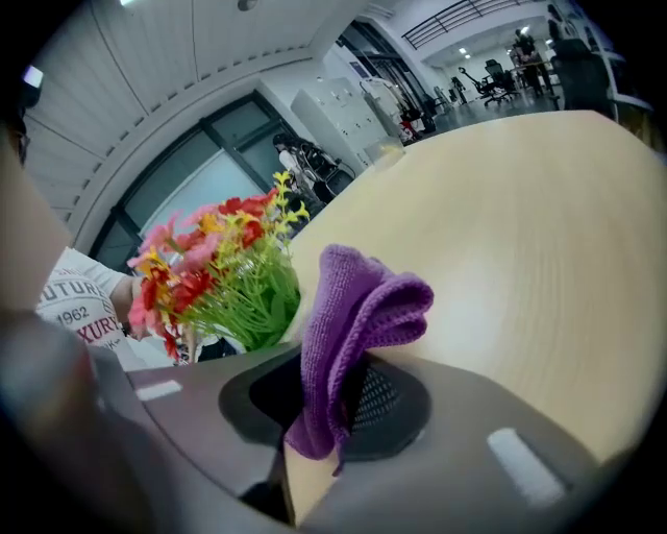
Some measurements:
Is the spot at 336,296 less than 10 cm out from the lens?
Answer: Yes
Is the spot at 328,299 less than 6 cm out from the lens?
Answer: No
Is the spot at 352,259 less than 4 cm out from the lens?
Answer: No
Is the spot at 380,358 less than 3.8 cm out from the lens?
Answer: No
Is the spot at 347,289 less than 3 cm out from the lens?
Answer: No
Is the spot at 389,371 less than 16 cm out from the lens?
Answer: Yes
